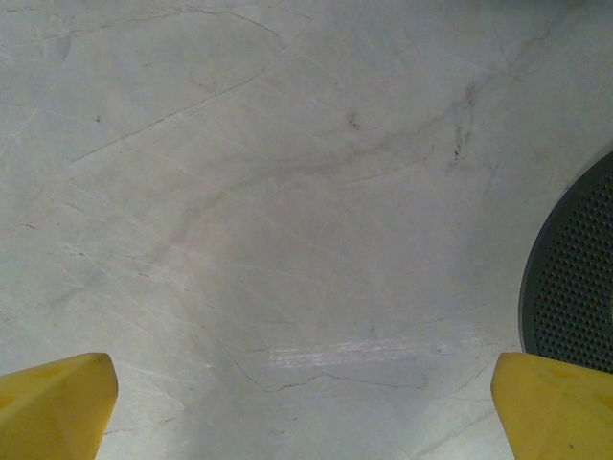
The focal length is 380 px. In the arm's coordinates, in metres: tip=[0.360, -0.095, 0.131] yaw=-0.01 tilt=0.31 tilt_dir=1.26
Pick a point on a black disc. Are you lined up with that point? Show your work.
Black disc: at (567, 285)
Where the gripper would land: (283, 265)
Gap right in the image: about 0.162 m
Gap up in the image: about -0.015 m
Image right, in the arm's axes = (cos(yaw), sin(yaw)) = (cos(-0.01), sin(-0.01)) = (1.000, -0.010)
Image up, in the arm's axes = (-sin(yaw), cos(yaw)) = (0.010, 1.000)
Move = gap right * image right + gap up * image up = 0.162 * (1.000, -0.010) + (-0.015) * (0.010, 1.000) = (0.162, -0.017) m
New position = tip + move = (0.360, -0.095) + (0.162, -0.017) = (0.522, -0.112) m
Length of the move = sqrt(0.162^2 + (-0.017)^2) = 0.163 m
Lined up (within 0.02 m)? 0.163 >= 0.02, so no
